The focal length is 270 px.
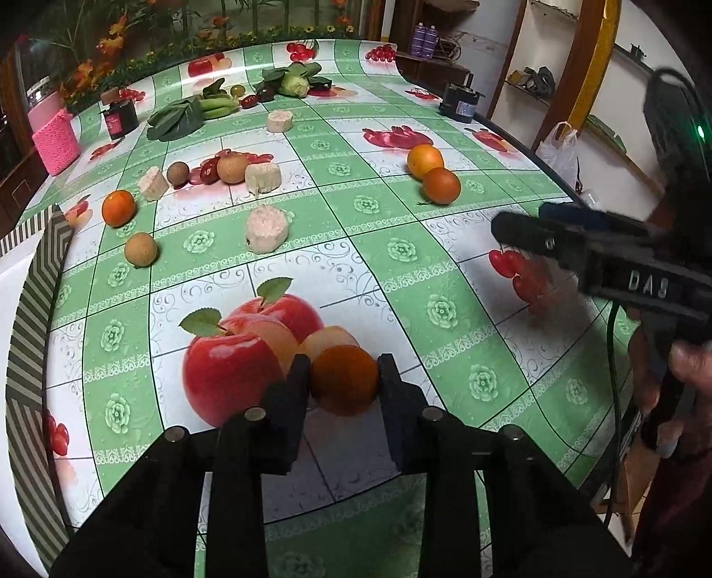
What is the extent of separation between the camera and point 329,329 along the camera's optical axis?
0.469ft

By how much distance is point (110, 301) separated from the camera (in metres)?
0.14

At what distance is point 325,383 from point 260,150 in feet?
0.77

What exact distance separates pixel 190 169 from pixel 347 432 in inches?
10.21

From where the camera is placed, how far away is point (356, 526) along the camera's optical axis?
0.292 feet

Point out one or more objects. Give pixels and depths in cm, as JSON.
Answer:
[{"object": "worktop", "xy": [401, 284], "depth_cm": 16.3}, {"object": "small orange", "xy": [344, 380], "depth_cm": 10.4}]

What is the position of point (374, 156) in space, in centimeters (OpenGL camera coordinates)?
(3.1, 13.4, -24.8)

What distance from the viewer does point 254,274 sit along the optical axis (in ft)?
0.52

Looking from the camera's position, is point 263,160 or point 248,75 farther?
point 248,75

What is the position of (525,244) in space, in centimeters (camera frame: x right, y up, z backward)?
(9.2, 2.3, -11.4)

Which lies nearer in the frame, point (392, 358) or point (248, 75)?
point (392, 358)

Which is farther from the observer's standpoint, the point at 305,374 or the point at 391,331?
the point at 391,331

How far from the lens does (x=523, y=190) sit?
257mm

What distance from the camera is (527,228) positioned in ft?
0.36

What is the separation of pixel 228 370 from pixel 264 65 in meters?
0.59

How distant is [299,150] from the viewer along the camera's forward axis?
242 millimetres

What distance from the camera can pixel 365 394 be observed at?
105mm

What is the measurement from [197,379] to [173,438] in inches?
2.42
